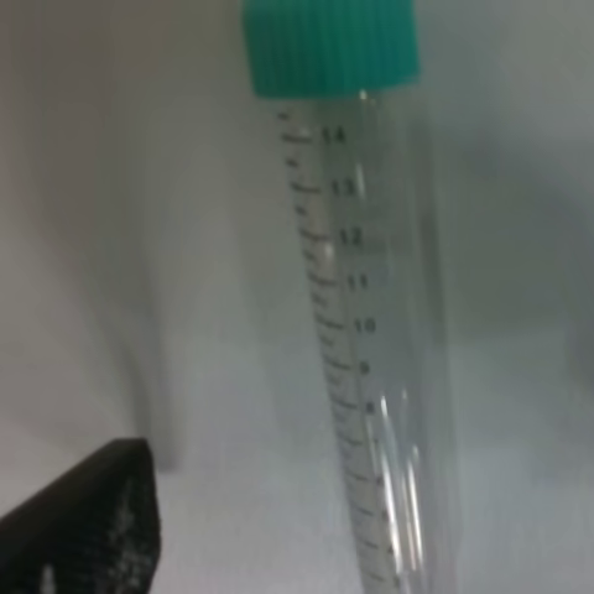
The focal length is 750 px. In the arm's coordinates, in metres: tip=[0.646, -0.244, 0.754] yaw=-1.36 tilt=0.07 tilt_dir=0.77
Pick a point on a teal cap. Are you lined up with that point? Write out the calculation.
Teal cap: at (331, 46)
Going straight down, the gripper lands at: (413, 462)
Gap right in the image ~ -0.012 m
Gap up in the image ~ 0.067 m
Image right, in the arm's axes = (cos(yaw), sin(yaw)) = (cos(-1.36), sin(-1.36)) = (0.209, -0.978)
Image up, in the arm's axes = (-sin(yaw), cos(yaw)) = (0.978, 0.209)
Move = gap right * image right + gap up * image up = -0.012 * (0.209, -0.978) + 0.067 * (0.978, 0.209) = (0.063, 0.026) m
Target = tip + move = (0.646, -0.244) + (0.063, 0.026) = (0.709, -0.218) m
Distance to move = sqrt(0.063**2 + 0.026**2) = 0.068 m
Lined up (within 0.02 m)? 0.068 >= 0.02, so no
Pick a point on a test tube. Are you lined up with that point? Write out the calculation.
Test tube: at (373, 373)
Going straight down, the gripper lands at: (413, 462)
Gap right in the image ~ -0.007 m
Gap up in the image ~ 0.017 m
Image right, in the arm's axes = (cos(yaw), sin(yaw)) = (cos(-1.36), sin(-1.36)) = (0.209, -0.978)
Image up, in the arm's axes = (-sin(yaw), cos(yaw)) = (0.978, 0.209)
Move = gap right * image right + gap up * image up = -0.007 * (0.209, -0.978) + 0.017 * (0.978, 0.209) = (0.015, 0.010) m
Target = tip + move = (0.646, -0.244) + (0.015, 0.010) = (0.661, -0.234) m
Distance to move = sqrt(0.015**2 + 0.010**2) = 0.018 m
Lined up (within 0.02 m)? 0.018 < 0.02, so yes
